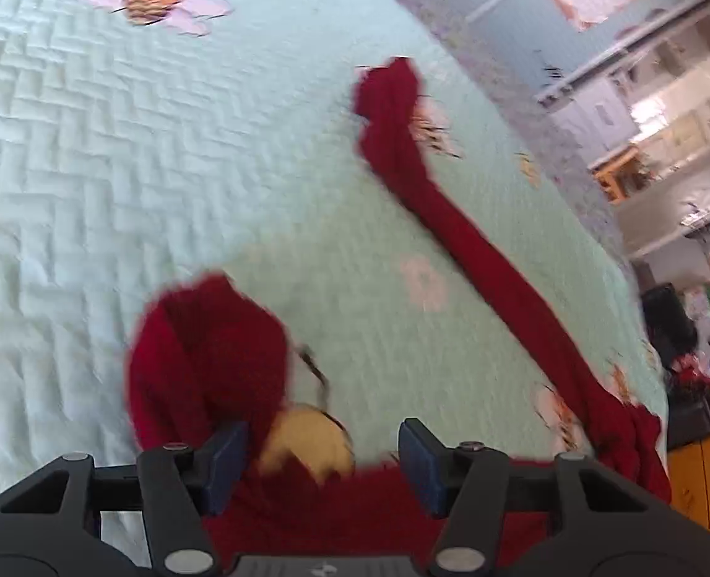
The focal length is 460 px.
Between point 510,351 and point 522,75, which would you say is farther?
point 522,75

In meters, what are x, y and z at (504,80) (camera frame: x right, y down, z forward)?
(0.416, -0.570, 1.125)

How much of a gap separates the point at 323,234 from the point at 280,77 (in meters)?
0.157

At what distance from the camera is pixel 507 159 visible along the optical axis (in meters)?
0.712

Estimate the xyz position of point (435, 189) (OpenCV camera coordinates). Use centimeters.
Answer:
(7.2, -8.8, 39.8)

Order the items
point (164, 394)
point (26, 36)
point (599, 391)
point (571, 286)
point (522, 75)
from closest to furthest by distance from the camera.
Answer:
point (164, 394), point (26, 36), point (599, 391), point (571, 286), point (522, 75)

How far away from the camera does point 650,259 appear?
232.4 cm

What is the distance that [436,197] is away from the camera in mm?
396

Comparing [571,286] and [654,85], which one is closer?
[571,286]

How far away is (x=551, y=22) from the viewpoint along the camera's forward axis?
1839 mm

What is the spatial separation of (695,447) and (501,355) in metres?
1.383

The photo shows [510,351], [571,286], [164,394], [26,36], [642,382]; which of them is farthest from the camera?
[642,382]

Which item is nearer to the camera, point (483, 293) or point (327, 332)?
point (327, 332)

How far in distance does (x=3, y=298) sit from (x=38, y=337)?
0.022 meters

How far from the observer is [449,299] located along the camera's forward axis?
0.368m

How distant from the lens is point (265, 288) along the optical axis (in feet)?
0.795

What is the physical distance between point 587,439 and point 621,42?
2.209 meters

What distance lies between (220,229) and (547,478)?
20.3 cm

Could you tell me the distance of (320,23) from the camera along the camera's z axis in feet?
1.511

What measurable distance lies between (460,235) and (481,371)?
12.2 cm

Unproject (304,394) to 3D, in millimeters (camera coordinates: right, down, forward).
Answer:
(-25, 54, 229)

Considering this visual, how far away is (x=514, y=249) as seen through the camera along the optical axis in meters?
0.534

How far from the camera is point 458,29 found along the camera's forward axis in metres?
1.052
